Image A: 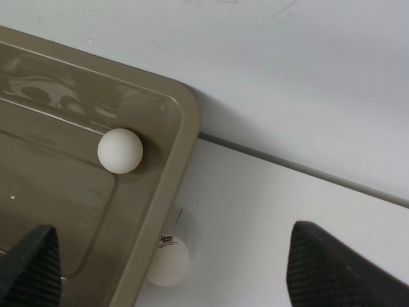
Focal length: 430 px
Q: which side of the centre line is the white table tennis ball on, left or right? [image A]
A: left
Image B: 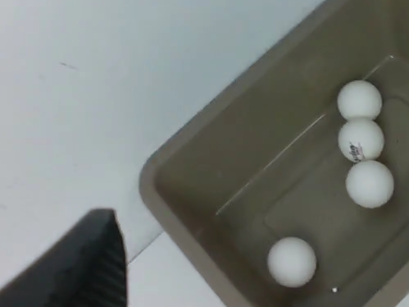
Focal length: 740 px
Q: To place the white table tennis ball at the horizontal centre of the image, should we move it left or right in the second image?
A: left
